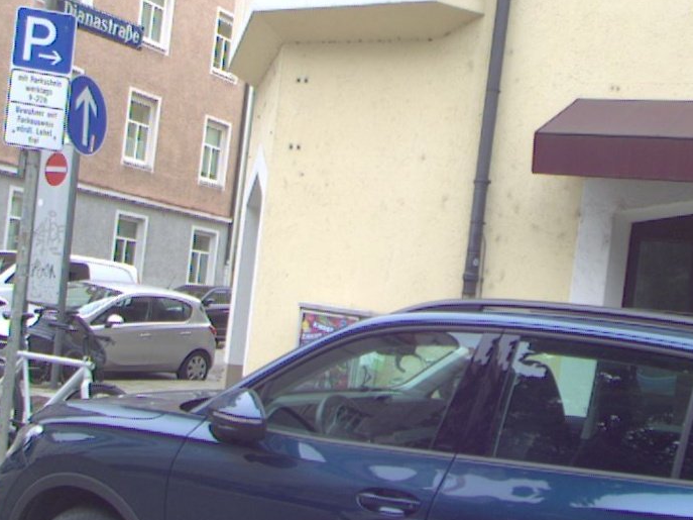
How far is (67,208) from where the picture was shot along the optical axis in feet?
41.0

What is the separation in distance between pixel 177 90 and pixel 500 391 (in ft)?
96.2

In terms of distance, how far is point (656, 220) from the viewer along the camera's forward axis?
8.44m

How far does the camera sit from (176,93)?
31.5 m

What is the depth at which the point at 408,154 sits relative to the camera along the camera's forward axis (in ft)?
30.7

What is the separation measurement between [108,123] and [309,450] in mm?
5087

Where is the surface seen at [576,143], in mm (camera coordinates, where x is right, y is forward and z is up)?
(1770, 7600, 849)

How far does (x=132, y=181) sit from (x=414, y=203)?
72.3 ft

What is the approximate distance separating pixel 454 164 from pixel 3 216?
65.2 ft

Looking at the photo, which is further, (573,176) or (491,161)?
(491,161)

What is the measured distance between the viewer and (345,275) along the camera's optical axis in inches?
379

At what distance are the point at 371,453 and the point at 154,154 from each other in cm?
2840

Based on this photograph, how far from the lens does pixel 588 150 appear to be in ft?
24.9

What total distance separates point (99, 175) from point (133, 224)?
228cm

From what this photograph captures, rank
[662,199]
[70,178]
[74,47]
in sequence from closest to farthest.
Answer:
[74,47]
[662,199]
[70,178]

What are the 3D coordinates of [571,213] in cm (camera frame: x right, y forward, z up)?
(193, 843, 37)

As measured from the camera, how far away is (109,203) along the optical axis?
29414 mm

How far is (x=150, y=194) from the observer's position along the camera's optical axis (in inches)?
1215

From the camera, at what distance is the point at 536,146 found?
868 cm

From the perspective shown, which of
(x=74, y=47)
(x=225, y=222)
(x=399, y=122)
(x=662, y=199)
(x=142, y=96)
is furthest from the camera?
(x=225, y=222)

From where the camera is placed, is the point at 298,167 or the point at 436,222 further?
the point at 298,167

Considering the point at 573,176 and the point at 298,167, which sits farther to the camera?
the point at 298,167

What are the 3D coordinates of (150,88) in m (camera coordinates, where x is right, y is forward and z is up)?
(-5.79, 30.51, 4.88)
